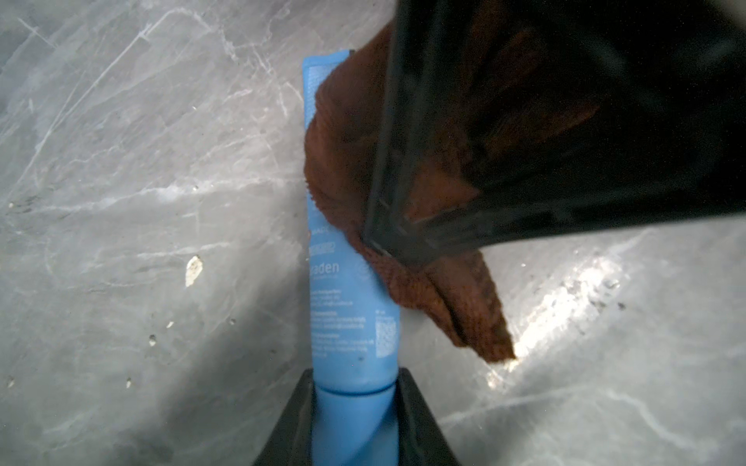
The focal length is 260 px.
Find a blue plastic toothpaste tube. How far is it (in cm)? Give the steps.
Position in the image: (353, 308)
Edges: (310, 331), (399, 329)
Size in pixels = sqrt((399 - 310)^2 + (331 - 329)^2) = 89 px
Physical size ≈ 3.2 cm
Distance from the camera = focal length * physical size / size in pixels = 260 * 3.2 / 89 = 9.3 cm
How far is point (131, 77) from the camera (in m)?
0.152
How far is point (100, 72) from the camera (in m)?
0.157
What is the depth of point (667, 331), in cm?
8.6
